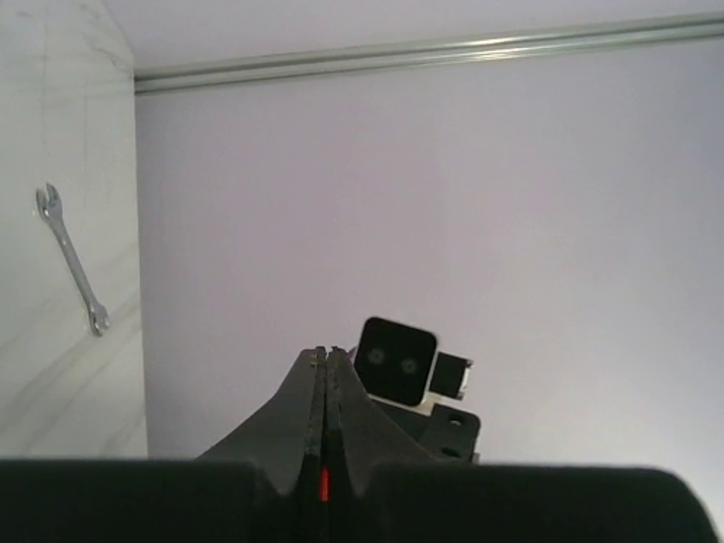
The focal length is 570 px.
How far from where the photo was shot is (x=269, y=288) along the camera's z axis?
2.650ft

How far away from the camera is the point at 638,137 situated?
885mm

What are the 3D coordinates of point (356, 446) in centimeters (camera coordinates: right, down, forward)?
(-0.1, 2.5, 8.2)

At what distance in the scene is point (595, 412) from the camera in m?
0.812

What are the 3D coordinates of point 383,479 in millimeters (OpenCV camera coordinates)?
(1, 12, 34)

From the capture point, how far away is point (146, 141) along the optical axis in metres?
0.833

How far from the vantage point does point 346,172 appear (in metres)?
0.851

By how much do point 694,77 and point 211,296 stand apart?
0.802m

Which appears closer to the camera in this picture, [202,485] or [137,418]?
[202,485]

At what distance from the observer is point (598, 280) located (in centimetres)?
84.4

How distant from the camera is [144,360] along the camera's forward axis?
763 millimetres

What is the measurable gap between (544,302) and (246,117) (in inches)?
20.39

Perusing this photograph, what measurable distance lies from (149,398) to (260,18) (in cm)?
54.1

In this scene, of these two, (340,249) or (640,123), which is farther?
(640,123)

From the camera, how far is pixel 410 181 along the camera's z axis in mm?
855

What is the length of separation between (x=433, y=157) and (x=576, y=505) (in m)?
0.856

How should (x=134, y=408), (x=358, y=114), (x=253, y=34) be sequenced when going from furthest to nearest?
(x=358, y=114) → (x=253, y=34) → (x=134, y=408)

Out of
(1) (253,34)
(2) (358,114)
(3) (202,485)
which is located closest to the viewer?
(3) (202,485)

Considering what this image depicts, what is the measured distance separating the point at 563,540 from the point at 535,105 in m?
0.931

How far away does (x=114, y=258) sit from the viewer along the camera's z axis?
2.124ft

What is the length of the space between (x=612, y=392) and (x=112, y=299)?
679 mm

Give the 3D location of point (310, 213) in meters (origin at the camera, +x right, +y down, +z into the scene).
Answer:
(-0.077, -0.085, 0.835)

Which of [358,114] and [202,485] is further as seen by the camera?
[358,114]
